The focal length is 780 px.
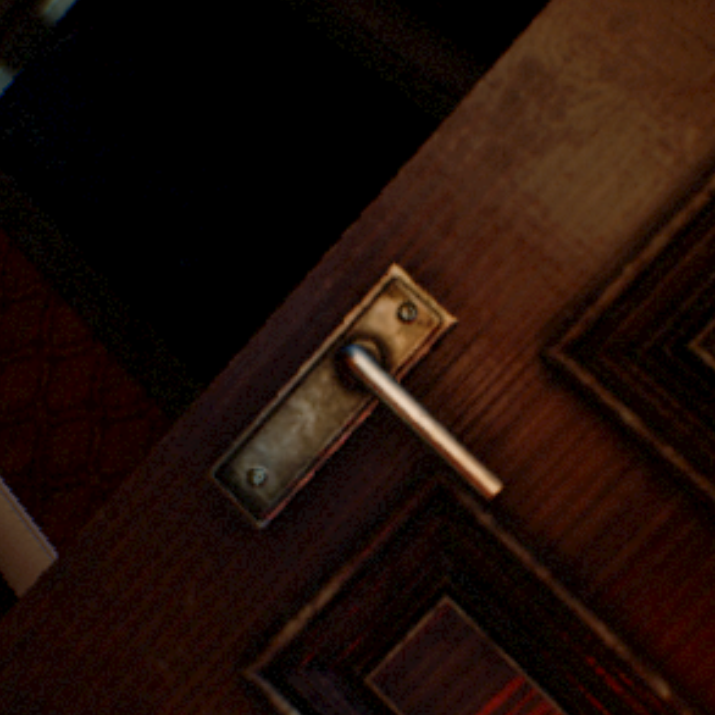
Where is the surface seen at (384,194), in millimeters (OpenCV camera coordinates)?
(24, -130, 690)

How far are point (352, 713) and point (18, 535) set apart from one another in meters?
1.79

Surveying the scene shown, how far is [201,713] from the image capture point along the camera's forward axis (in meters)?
0.64

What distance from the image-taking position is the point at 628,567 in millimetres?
580

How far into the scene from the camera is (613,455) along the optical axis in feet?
1.97

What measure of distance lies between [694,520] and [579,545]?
0.29ft

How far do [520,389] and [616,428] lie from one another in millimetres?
81

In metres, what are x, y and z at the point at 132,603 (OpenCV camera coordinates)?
(-0.20, 0.22, 0.67)

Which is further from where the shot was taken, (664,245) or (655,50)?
(655,50)

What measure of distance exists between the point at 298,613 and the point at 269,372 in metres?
0.21

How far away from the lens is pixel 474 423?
2.07ft

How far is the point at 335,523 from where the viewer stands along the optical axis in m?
0.64

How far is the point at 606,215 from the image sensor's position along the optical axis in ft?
2.10

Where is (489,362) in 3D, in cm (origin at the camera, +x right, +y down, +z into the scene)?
(11, 1, 64)

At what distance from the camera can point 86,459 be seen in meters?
2.14

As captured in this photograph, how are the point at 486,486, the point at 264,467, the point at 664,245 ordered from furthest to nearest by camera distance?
the point at 264,467, the point at 664,245, the point at 486,486

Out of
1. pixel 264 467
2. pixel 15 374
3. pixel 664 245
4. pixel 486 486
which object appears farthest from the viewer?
pixel 15 374

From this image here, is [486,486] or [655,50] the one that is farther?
[655,50]

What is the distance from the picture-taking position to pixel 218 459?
68 centimetres

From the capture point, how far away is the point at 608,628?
1.85ft

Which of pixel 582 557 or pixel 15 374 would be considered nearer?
pixel 582 557

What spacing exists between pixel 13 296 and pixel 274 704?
6.80 feet

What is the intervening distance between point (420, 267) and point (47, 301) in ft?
6.33
